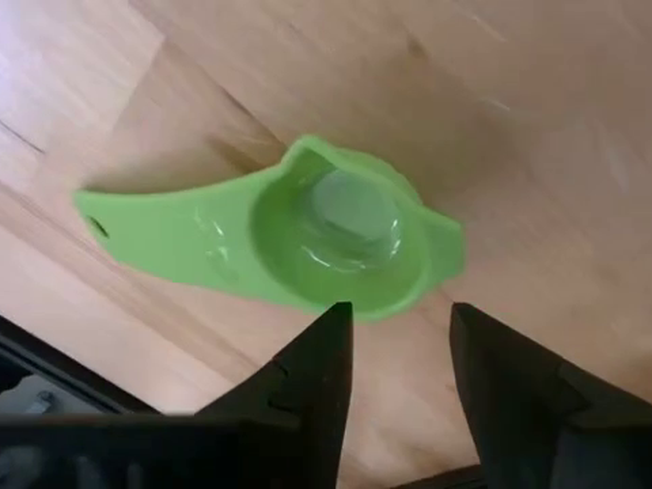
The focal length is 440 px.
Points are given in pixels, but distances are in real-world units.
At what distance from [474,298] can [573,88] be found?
0.073 m

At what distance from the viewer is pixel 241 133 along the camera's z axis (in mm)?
134

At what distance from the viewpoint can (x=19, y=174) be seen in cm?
17.3

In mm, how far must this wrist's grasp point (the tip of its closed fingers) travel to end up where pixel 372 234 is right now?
31

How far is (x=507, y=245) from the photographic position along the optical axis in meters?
0.130

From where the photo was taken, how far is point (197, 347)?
21.0cm

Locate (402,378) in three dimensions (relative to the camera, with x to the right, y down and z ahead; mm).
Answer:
(33, 56, 183)

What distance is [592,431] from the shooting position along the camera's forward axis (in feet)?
0.154

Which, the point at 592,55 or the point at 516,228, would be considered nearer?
the point at 592,55

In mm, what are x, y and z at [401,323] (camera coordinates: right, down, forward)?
(29, 30, 163)

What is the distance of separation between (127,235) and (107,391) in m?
0.137

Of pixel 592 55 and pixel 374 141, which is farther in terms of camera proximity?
pixel 374 141

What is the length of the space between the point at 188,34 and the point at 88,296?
13.9 cm

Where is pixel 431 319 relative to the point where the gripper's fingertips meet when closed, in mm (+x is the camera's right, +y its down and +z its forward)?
(18, 10, 50)

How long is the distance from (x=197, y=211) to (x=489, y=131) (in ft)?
0.281

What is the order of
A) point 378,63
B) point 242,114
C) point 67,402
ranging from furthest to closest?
point 67,402 → point 242,114 → point 378,63

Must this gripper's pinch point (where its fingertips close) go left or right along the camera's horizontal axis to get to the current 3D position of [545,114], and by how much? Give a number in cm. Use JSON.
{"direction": "right", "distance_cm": 3.4}

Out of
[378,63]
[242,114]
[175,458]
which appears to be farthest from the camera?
[242,114]

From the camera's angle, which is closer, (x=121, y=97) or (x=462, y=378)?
(x=462, y=378)

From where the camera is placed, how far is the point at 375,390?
193mm

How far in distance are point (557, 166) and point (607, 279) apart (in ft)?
0.140

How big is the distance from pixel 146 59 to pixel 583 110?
119mm

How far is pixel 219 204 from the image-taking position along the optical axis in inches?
4.97

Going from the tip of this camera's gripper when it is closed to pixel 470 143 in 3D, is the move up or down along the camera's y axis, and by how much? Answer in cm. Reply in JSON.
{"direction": "up", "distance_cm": 4.5}

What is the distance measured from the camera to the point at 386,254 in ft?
0.423

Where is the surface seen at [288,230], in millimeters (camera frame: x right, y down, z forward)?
(-11, -4, 130)

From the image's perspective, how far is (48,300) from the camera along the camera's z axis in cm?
22.2
